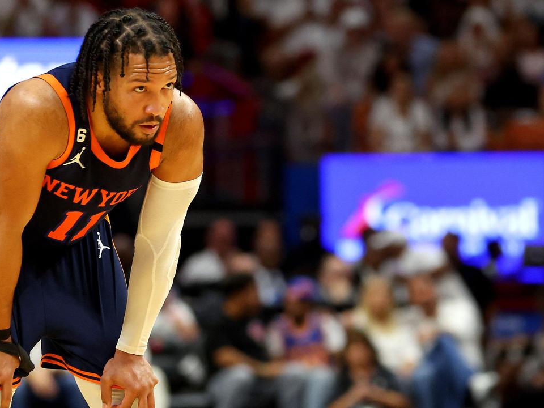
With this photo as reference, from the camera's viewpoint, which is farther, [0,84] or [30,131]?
[0,84]

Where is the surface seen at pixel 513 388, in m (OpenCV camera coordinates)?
(1.77, 1.36, 14.41)

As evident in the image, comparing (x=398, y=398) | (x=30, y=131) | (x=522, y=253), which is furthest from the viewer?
(x=522, y=253)

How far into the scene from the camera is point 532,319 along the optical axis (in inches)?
704

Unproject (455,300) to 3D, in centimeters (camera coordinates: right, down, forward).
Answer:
(150, 79, 1599)

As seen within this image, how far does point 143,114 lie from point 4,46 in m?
10.5

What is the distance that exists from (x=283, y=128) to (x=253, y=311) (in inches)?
214

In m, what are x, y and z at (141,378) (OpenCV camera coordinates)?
(-0.41, 0.55, 6.21)

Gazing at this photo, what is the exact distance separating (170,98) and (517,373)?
927 cm

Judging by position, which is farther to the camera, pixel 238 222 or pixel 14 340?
pixel 238 222

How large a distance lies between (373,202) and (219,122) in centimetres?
186

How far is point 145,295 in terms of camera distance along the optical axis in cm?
639

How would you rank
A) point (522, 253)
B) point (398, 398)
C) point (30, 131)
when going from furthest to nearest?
point (522, 253) > point (398, 398) > point (30, 131)

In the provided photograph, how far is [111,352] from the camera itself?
6416mm

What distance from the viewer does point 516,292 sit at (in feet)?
62.4

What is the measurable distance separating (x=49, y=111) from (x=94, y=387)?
1338 mm

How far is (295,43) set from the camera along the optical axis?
22.9 metres

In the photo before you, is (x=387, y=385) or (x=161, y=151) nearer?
(x=161, y=151)

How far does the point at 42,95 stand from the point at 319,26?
17.6 m

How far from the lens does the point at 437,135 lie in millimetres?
20851

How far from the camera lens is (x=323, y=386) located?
1412 cm

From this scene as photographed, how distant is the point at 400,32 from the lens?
893 inches

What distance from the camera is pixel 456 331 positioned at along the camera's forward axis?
1528cm
